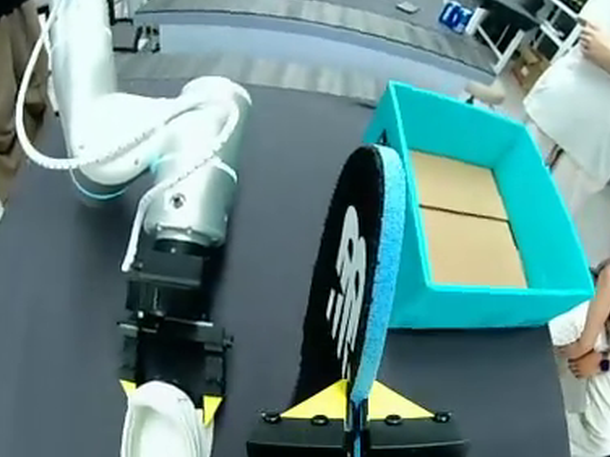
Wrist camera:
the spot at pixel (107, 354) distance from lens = 358 mm
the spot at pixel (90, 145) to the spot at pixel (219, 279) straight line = 238 mm
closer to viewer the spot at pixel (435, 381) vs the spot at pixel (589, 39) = the spot at pixel (435, 381)
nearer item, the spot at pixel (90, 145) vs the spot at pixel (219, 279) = the spot at pixel (90, 145)
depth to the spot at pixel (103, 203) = 471 mm
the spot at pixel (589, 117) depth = 719 mm
